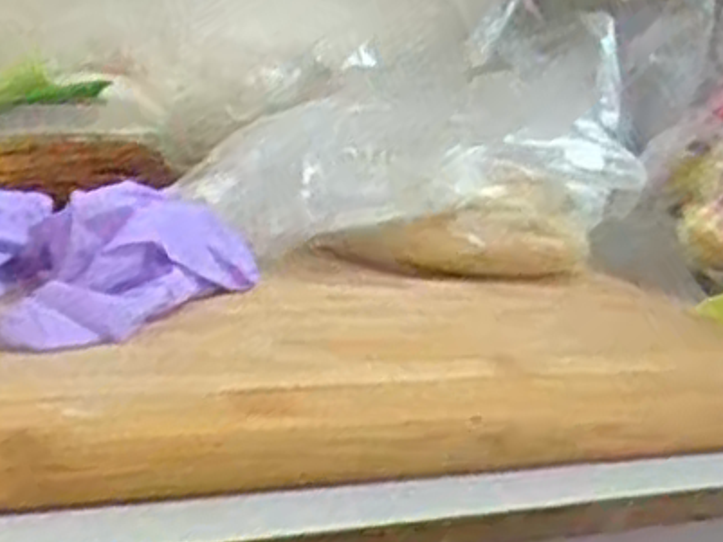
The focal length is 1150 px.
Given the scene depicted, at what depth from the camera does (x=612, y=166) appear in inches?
19.68

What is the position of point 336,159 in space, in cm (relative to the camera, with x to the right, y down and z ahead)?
(-1.1, -4.8, 50.0)

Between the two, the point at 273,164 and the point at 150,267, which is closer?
the point at 150,267

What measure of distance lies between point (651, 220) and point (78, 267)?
300 millimetres

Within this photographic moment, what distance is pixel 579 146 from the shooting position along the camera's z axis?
505 millimetres

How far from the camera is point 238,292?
451 millimetres

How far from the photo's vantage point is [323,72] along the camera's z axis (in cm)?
70.8

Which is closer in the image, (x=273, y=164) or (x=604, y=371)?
(x=604, y=371)

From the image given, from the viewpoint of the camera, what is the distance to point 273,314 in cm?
42.6

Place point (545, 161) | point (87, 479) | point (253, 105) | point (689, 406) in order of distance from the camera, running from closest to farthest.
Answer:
point (87, 479) < point (689, 406) < point (545, 161) < point (253, 105)

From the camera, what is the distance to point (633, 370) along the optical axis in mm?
385

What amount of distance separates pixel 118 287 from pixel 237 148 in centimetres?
17.4

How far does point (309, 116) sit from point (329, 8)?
30.2 centimetres

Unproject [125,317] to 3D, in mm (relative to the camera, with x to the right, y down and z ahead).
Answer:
(-78, 16, 382)

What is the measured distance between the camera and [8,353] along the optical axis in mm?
355

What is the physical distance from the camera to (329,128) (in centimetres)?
51.9

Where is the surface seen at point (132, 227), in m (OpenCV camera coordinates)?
(-0.081, -0.015, 0.409)

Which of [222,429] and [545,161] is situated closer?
[222,429]

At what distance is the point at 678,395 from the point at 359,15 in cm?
50.9

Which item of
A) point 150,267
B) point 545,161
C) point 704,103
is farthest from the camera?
point 704,103

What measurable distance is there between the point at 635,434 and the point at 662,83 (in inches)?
12.80

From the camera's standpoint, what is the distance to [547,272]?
1.661 ft

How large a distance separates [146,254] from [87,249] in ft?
0.067
